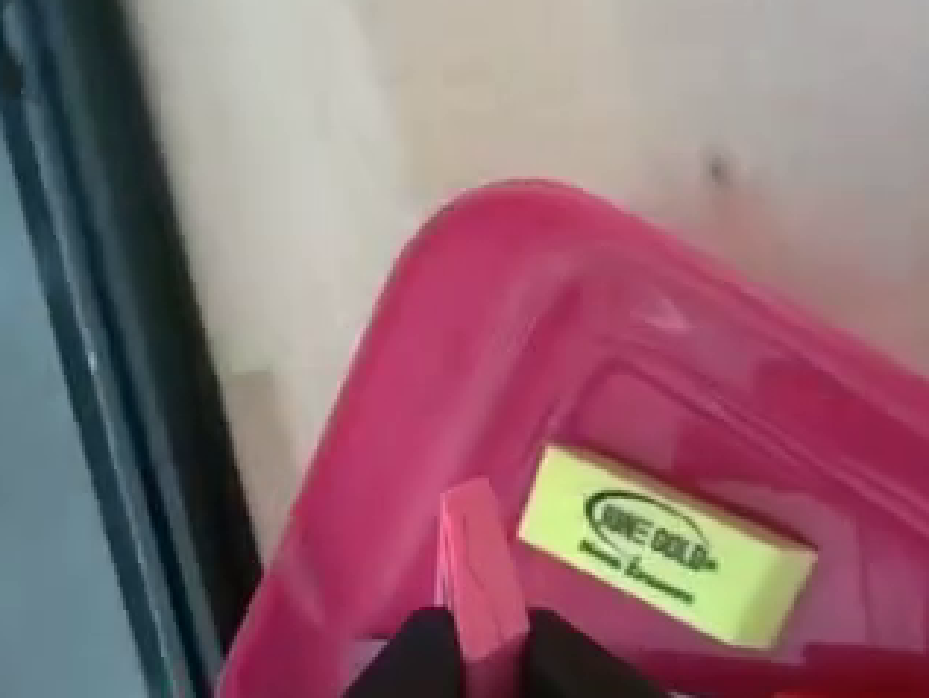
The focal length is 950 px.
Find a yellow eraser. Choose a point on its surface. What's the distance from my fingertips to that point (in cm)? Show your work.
Where the fingertips would meet: pixel (490, 655), depth ~ 11.0 cm
Yellow eraser: pixel (660, 549), depth ~ 16.8 cm
Ahead = object depth - fingertip depth = 16.8 - 11.0 = 5.8 cm
Right of the fingertips ~ 3.6 cm
Down from the fingertips ~ -0.8 cm
Total distance = sqrt(ahead**2 + right**2 + down**2) = sqrt(5.8**2 + 3.6**2 + (-0.8)**2) = 6.9 cm
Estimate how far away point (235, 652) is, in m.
0.192
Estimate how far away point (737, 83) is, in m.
0.153
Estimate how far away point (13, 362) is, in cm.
169.9
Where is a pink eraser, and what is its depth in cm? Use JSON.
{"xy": [479, 567], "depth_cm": 10.9}
